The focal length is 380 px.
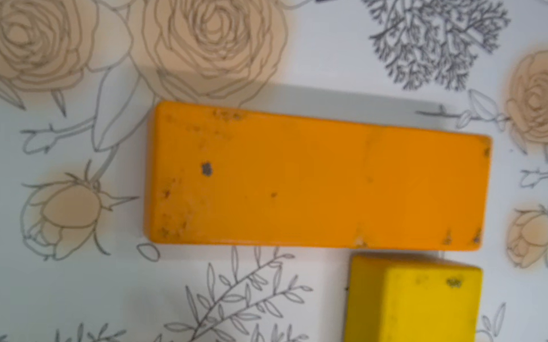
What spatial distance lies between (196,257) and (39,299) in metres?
0.039

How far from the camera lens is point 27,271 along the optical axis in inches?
3.00

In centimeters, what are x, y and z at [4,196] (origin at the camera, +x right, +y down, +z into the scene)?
(-6.0, 0.5, 7.5)

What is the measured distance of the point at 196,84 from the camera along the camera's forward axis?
0.096 metres

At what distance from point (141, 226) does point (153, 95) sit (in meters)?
0.030

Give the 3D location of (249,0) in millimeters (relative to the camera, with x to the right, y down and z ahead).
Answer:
(-7, -39, 102)

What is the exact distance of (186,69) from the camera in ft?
0.311

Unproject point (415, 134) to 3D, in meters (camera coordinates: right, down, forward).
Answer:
(0.032, -0.007, 0.106)

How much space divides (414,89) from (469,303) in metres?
0.056

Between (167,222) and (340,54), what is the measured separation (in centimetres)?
6.4

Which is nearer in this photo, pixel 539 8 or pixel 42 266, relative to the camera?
pixel 42 266

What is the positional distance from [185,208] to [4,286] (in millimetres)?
45

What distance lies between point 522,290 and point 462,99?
61 mm

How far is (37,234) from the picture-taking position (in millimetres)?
78

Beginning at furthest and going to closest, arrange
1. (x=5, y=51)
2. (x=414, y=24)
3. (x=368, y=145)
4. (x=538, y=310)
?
(x=538, y=310), (x=414, y=24), (x=368, y=145), (x=5, y=51)

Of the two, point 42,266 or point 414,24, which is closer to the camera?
point 42,266

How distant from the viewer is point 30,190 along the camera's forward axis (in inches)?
3.05

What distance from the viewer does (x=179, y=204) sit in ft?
0.261

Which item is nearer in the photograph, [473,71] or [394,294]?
[394,294]

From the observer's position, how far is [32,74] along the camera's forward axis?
7.9cm

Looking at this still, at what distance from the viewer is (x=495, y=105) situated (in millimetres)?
136

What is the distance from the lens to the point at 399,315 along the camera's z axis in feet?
0.341

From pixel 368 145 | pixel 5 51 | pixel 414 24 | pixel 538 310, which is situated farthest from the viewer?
pixel 538 310
